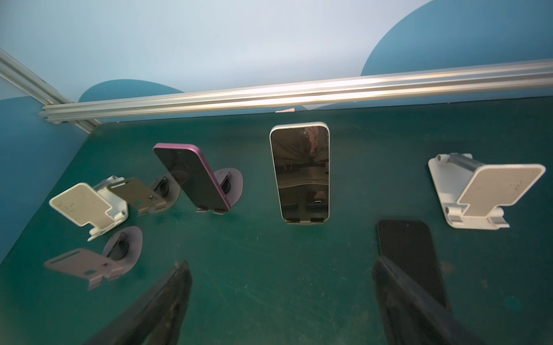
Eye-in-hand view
[request] If I tell a helper to swap the dark phone at (183, 159) with the silver phone at (300, 141), in which direction would they carry the silver phone at (300, 141) across the image, right or left?
[reply] Left.
[request] If this photo were cropped to just its left half, would most of the dark phone at (183, 159) survive the crop?
[reply] Yes.
[request] To slide the phone stand at (475, 186) toward the centre of the photo, which side of it should I push, right or left?
[reply] Right.
